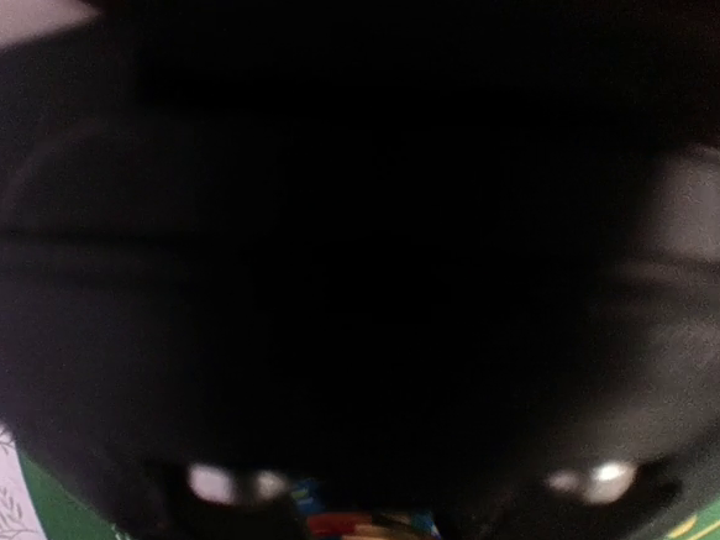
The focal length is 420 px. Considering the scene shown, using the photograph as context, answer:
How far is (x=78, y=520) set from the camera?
11.3 centimetres

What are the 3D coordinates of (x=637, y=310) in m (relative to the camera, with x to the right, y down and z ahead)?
(0.026, 0.004, 0.034)

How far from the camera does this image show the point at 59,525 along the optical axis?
0.373ft

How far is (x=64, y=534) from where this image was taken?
4.44 inches

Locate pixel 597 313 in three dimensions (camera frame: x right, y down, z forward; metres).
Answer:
(0.022, 0.004, 0.034)

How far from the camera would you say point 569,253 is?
3.3 cm

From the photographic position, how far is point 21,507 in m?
0.119

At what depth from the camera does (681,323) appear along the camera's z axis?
3.3cm

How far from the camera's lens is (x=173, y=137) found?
0.030 metres

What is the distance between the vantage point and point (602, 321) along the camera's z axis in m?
0.035

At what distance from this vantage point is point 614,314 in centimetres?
3.4

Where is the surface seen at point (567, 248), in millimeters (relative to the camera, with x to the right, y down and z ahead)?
(17, -2, 32)
